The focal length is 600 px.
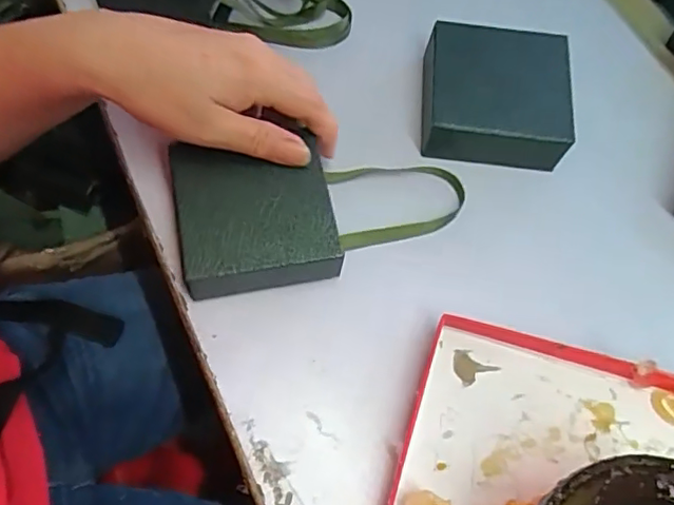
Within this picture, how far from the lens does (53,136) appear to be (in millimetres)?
615

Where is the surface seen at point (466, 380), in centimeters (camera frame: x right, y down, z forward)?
(7.4, 7.3, 35.0)

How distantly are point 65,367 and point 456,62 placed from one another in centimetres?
37.4

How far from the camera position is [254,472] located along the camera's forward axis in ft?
1.06

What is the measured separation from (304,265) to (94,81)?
0.486 ft

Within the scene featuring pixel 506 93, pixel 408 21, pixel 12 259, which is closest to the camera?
pixel 506 93

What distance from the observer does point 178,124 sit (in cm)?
31.8

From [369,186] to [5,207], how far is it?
1.570 feet

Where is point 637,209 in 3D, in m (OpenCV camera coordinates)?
(0.201, -0.029, 0.415)

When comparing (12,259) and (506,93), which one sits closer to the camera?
(506,93)

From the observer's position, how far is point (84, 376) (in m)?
0.47

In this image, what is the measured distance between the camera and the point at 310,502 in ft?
1.05

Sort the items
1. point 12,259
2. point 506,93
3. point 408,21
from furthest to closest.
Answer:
point 408,21, point 12,259, point 506,93

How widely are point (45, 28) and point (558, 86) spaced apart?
324mm

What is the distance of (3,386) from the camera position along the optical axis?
0.38m

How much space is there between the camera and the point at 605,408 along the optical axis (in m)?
0.34

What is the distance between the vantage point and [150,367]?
19.91 inches

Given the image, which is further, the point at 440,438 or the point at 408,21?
the point at 408,21

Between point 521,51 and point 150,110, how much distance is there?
25.6cm

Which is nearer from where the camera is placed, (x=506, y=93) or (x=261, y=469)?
(x=261, y=469)

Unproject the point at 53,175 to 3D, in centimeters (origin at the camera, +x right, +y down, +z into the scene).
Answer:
(-31.6, -8.6, 65.9)

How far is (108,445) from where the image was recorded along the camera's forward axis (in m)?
0.45

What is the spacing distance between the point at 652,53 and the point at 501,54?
5.82 inches
